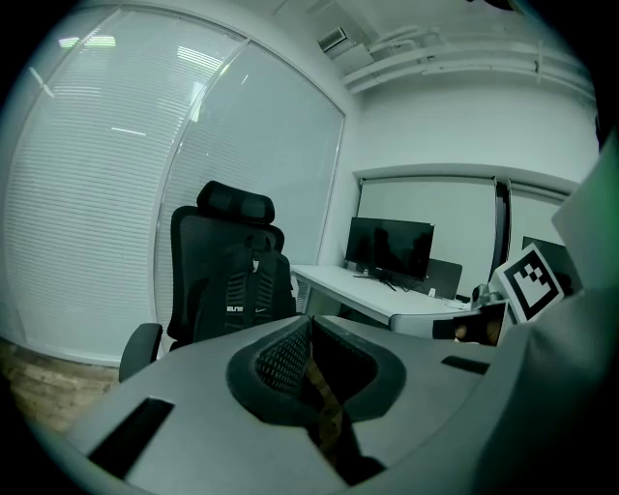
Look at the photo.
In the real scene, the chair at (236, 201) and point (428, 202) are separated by 1492 millimeters, point to point.
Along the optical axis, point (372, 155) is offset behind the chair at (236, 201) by 692 millimeters.
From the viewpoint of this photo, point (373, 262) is 1061 millimeters away.
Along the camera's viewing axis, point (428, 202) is 1064 millimeters out.
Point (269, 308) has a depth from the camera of 473 millimeters.
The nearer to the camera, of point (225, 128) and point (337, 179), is point (225, 128).
